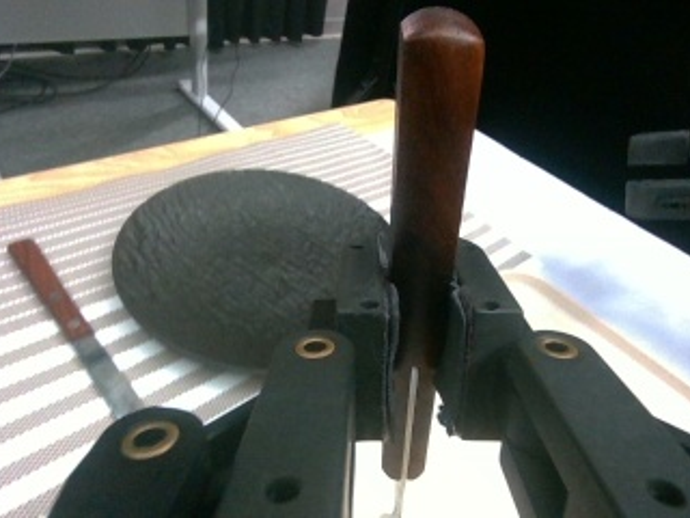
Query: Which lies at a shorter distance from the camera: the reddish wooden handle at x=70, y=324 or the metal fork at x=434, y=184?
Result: the metal fork
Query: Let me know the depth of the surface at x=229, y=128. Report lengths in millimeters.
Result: approximately 1668 millimeters
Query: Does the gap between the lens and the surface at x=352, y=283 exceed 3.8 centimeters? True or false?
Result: true
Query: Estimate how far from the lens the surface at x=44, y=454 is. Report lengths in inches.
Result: approximately 9.2 inches
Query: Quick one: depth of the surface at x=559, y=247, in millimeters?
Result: approximately 456 millimeters
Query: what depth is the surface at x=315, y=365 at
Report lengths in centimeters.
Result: approximately 6.9 centimeters
